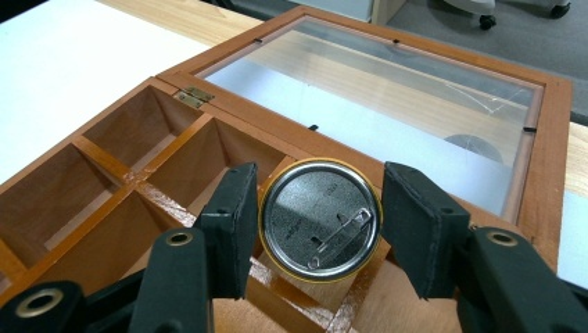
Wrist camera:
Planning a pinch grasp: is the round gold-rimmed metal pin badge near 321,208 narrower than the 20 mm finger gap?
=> no
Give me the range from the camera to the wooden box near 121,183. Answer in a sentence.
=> The depth is 173 mm.
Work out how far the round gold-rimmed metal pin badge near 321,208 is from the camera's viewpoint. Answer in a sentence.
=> The camera is 95 mm from the round gold-rimmed metal pin badge near 321,208.
